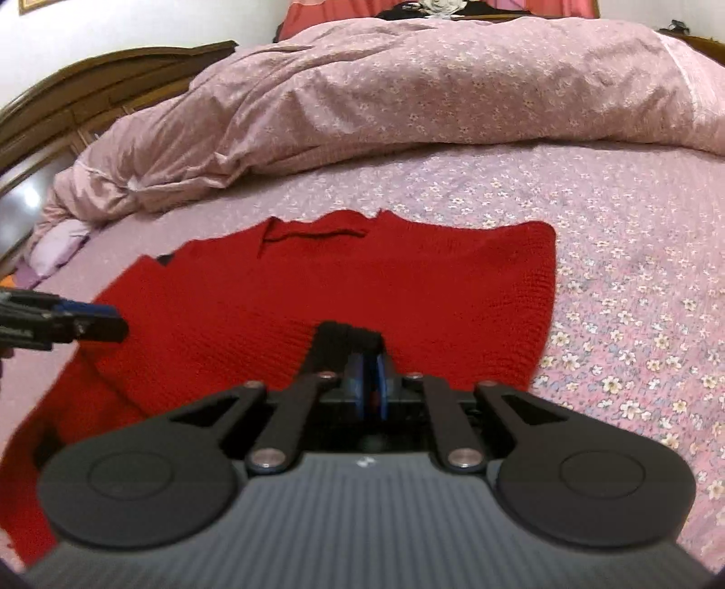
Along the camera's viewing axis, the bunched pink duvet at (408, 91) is 15.8 in out.
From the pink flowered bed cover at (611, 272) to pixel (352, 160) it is 16.0 in.
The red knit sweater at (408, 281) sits 9.1 in from the camera.
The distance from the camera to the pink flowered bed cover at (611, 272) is 7.9 in.
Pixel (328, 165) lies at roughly 20.4 in from the camera.
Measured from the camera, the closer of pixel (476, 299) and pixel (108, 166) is pixel (476, 299).
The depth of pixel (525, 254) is 7.9 in.
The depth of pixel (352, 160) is 19.9 in.
